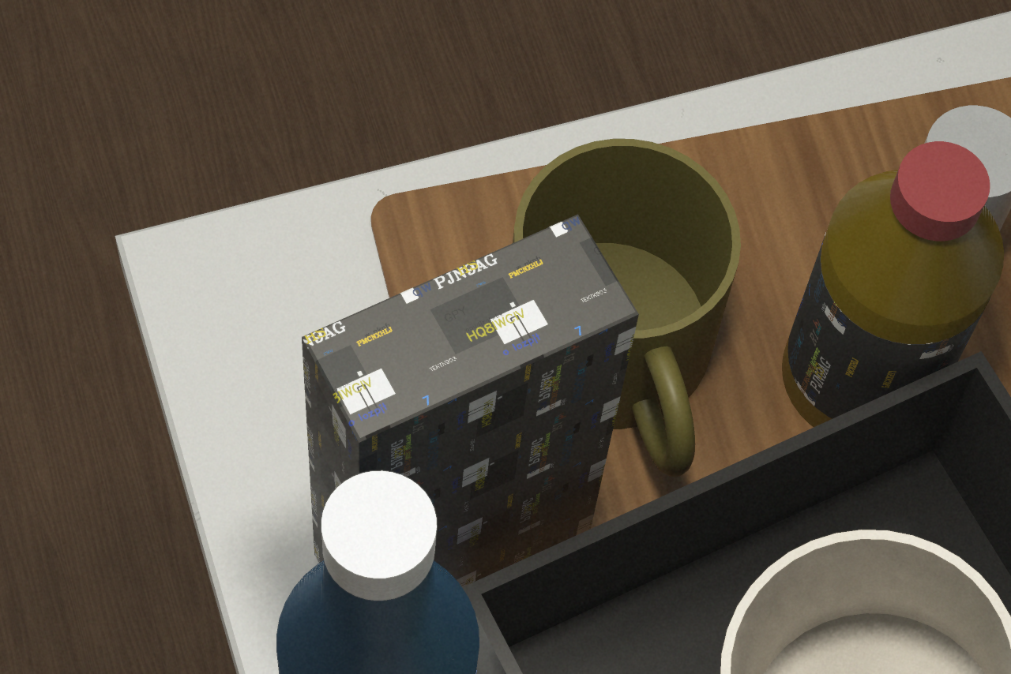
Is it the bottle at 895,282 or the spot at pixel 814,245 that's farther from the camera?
spot at pixel 814,245

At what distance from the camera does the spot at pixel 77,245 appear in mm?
1835

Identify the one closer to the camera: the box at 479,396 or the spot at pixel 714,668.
box at 479,396

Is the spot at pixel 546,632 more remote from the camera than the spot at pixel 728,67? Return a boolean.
false

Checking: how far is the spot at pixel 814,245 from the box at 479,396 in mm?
264

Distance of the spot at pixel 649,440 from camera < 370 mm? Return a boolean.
false

